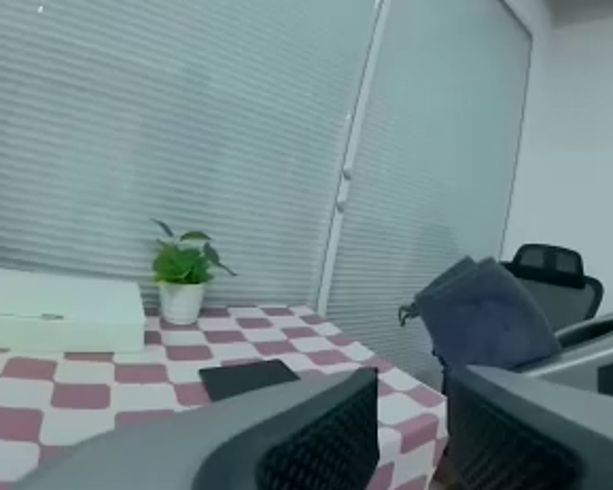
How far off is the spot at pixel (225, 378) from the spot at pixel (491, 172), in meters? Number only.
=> 1.490
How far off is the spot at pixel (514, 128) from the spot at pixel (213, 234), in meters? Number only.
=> 1.623
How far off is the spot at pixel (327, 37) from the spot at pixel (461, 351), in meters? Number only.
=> 1.051
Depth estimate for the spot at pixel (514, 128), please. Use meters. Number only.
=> 1.454
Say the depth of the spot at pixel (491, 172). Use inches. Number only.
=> 55.3
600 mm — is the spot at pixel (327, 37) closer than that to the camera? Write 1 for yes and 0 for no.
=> 0
